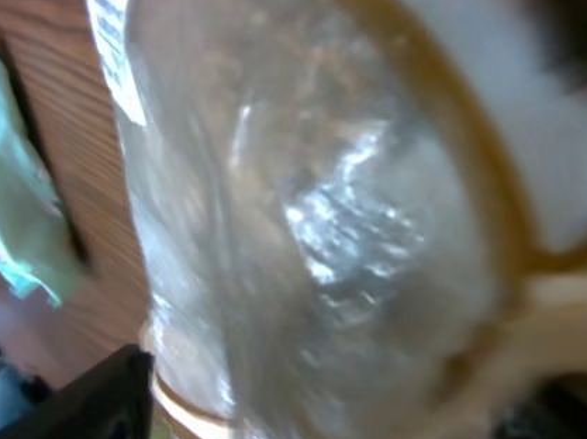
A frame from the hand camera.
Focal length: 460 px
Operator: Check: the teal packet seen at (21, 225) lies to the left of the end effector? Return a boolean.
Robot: true
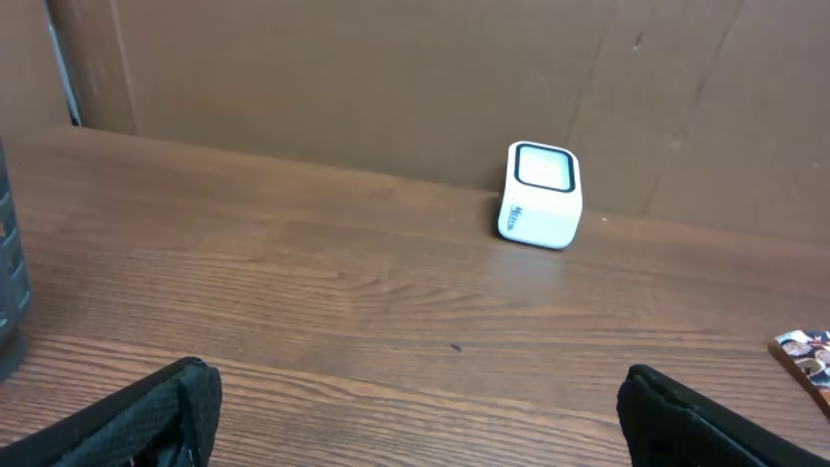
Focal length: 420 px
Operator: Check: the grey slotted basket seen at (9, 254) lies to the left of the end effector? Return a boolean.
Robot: true
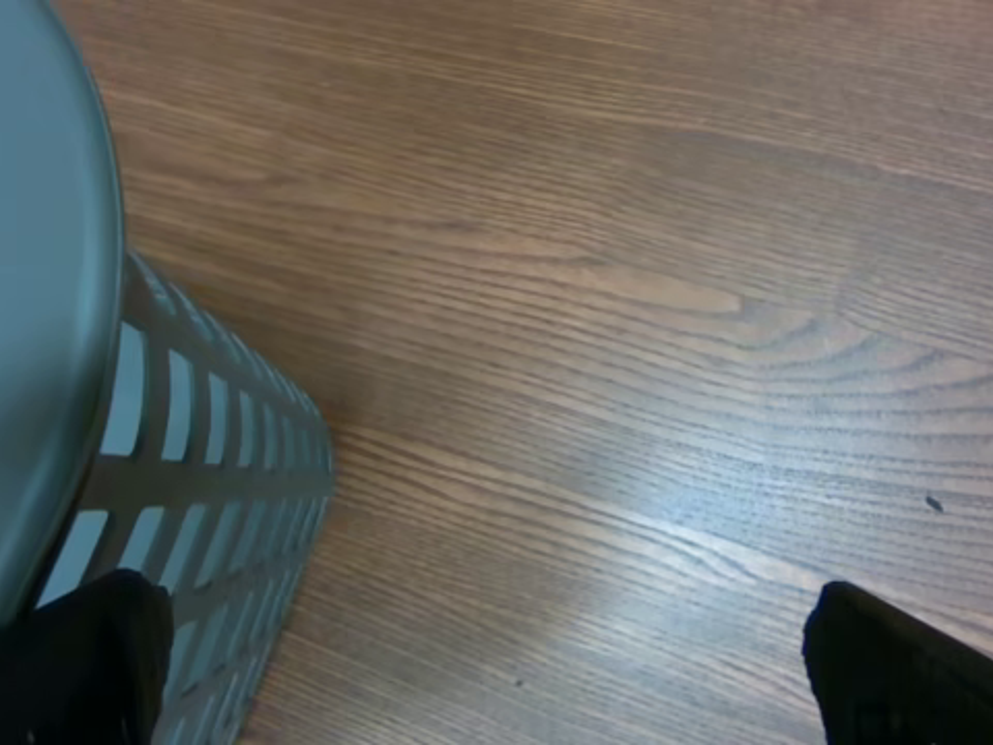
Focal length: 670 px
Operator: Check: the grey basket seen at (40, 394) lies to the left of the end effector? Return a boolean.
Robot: true
